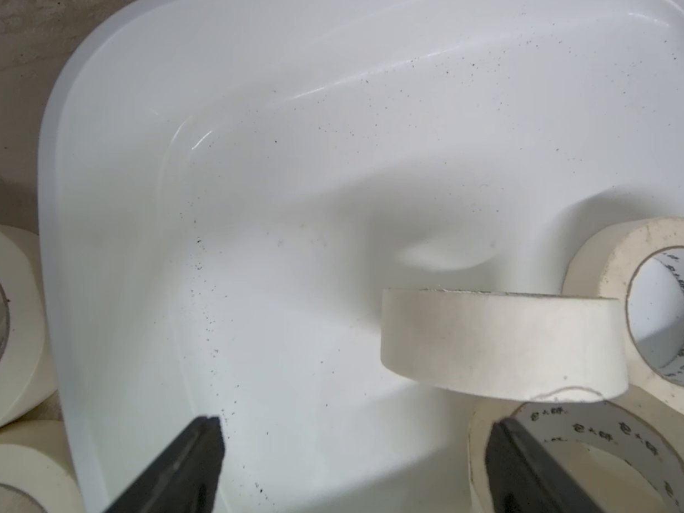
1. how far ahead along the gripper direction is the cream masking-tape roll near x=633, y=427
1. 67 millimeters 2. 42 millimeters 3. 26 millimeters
1
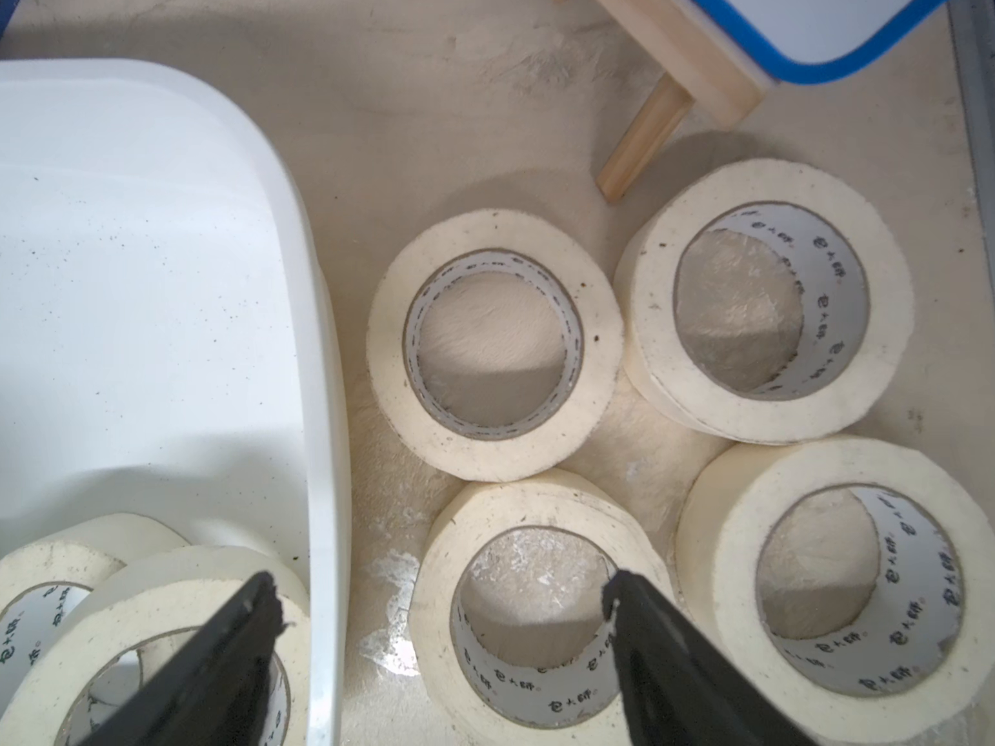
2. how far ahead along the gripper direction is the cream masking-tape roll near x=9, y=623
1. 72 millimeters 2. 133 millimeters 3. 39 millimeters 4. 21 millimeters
1
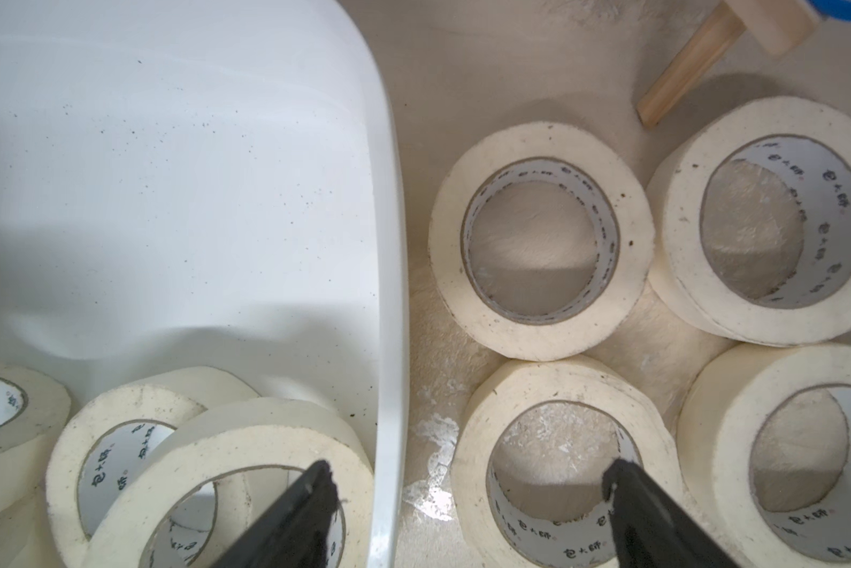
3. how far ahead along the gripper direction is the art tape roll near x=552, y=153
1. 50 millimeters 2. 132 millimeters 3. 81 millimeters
2
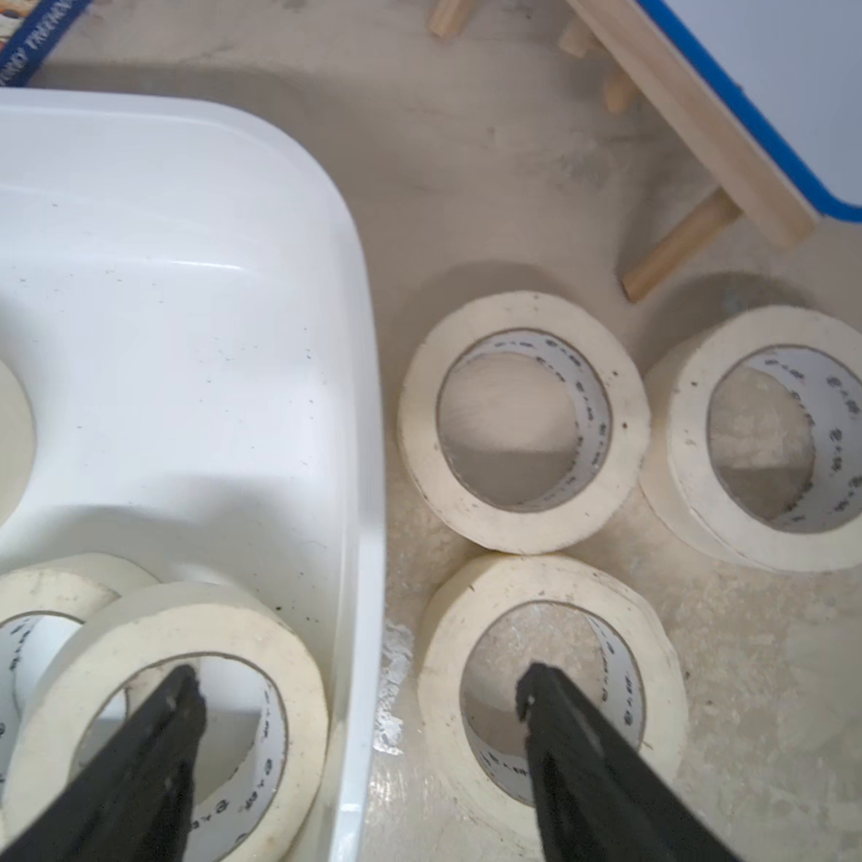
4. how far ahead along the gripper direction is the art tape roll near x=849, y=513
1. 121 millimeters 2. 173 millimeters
1
